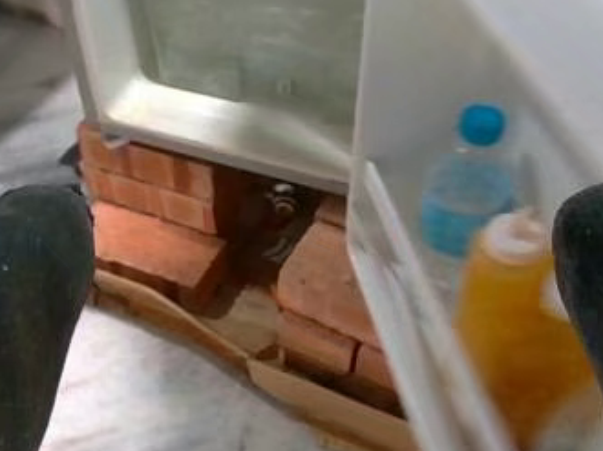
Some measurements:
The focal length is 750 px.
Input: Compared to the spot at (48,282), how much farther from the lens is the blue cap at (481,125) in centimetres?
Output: approximately 42.4 cm
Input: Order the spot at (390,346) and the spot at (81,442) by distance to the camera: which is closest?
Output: the spot at (390,346)
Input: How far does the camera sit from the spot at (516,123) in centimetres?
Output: approximately 50.4 cm
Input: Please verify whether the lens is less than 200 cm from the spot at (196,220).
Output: yes
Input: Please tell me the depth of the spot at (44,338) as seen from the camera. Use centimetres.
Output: approximately 8.1 cm
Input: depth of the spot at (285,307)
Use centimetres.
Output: approximately 82.7 cm
